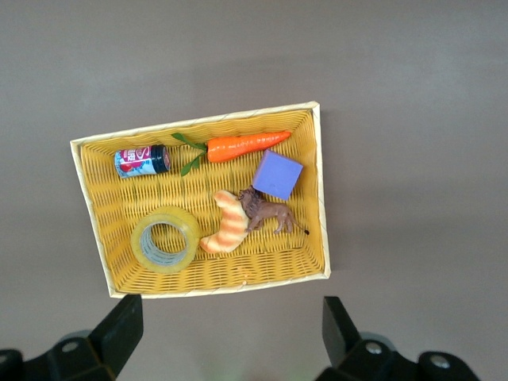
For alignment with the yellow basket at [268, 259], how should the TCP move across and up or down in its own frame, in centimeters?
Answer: Move 4 cm right and 11 cm down.
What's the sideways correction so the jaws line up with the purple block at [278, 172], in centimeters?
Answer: Best guess: 5 cm right.
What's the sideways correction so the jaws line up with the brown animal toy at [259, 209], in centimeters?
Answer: Best guess: 2 cm right.
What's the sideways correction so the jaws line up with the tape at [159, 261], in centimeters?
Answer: Best guess: 15 cm left.
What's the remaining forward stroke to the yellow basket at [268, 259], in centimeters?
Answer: 38 cm or so.
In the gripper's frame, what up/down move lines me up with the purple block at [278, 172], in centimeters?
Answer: Move the gripper 5 cm up.
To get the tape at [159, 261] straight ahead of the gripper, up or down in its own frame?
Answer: Move the gripper down.
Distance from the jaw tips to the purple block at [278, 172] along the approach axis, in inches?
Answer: 13 in.
